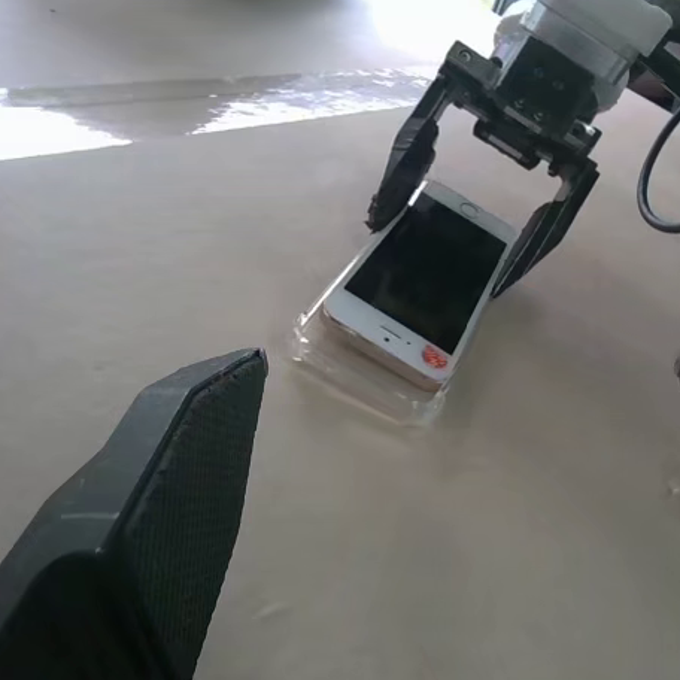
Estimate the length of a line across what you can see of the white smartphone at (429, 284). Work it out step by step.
Physical size ≈ 5.7 cm
Endpoints: (369, 248), (481, 316)
Size in pixels = √((481 - 369)² + (316 - 248)²) = 131 px
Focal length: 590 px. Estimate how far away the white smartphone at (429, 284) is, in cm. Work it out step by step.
Depth = focal length × physical size / size in pixels = 590 × 5.7 / 131 = 25.7 cm
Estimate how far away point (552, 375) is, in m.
0.25
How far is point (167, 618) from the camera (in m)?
0.06
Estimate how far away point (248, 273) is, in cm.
23.4
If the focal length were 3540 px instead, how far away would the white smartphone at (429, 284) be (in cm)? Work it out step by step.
Depth = focal length × physical size / size in pixels = 3540 × 5.7 / 131 = 154.0 cm
